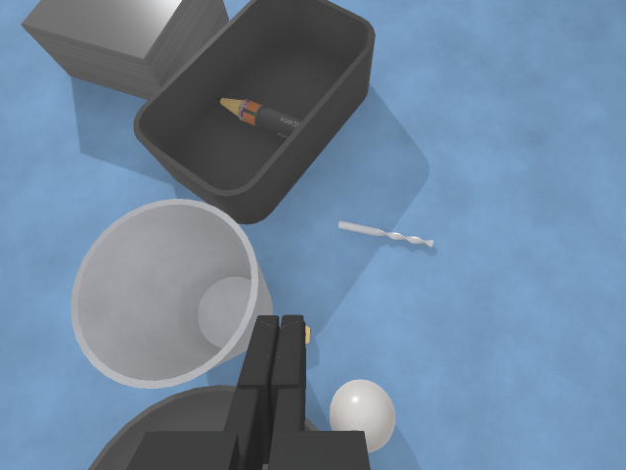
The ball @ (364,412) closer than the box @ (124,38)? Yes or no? yes
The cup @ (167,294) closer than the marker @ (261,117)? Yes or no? yes
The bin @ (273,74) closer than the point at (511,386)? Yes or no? no
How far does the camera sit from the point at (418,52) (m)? roughly 0.322 metres
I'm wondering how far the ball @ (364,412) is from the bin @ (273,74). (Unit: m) roughly 0.285 metres
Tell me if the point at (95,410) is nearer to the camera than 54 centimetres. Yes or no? yes
